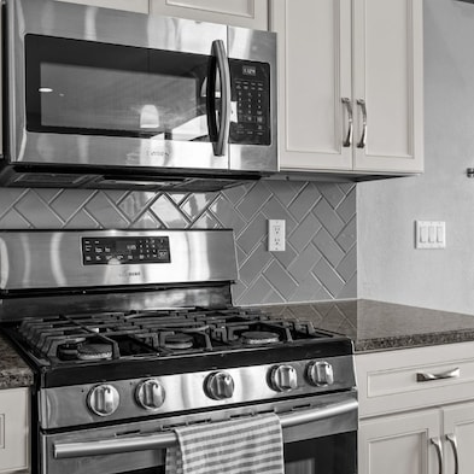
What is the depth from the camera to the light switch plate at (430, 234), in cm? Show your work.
Opposite edges: (415, 234), (446, 234)
Actual size across the line of sight ≈ 13.1 cm
Apparent size = 446 - 415 = 31 px
Focal length ≈ 630 px
Distance from the camera = focal length × actual size / apparent size = 630 × 13.1 / 31 = 266.2 cm
